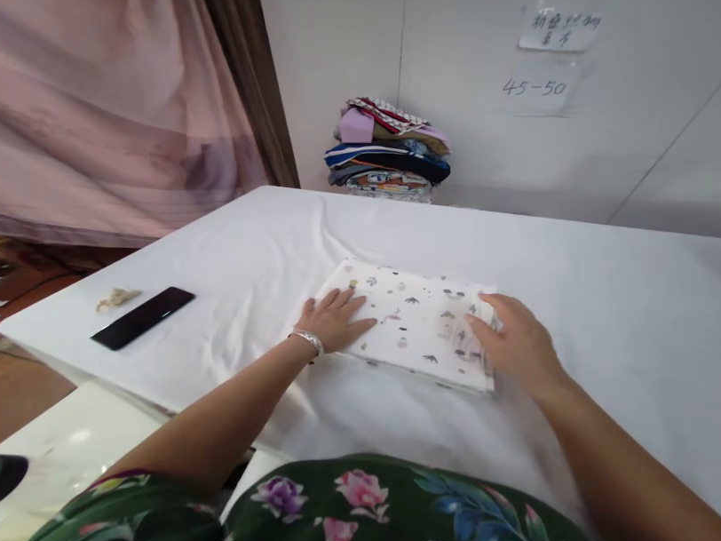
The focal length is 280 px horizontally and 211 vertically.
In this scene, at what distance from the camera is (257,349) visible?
45.6 cm

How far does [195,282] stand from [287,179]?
146.7cm

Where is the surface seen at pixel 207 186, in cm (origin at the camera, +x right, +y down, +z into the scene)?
(-76.5, -55.8, 134.4)

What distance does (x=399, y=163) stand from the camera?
36.58 inches

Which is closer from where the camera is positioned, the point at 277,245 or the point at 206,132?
the point at 277,245

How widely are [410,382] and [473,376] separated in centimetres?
8.7

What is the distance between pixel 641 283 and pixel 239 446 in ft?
2.322

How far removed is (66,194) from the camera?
2.815ft

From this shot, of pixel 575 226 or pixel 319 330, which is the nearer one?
pixel 319 330

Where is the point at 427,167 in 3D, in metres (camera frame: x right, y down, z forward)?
(0.239, -0.487, 0.939)

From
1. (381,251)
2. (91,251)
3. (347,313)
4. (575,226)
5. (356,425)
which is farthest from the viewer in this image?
(91,251)

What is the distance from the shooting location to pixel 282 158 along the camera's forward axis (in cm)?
158.8

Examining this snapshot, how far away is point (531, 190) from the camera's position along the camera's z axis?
3.994 ft

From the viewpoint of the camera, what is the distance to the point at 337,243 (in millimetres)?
679

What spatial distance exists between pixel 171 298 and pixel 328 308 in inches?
13.22

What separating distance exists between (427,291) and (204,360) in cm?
38.9

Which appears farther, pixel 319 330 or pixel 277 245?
pixel 277 245

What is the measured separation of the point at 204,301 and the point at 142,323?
105 millimetres

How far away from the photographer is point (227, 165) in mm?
1385

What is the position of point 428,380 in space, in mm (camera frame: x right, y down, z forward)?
(95, 201, 401)

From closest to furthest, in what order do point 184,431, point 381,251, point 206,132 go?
point 184,431 < point 381,251 < point 206,132

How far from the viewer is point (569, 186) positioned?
1.142m

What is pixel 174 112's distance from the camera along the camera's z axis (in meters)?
1.074
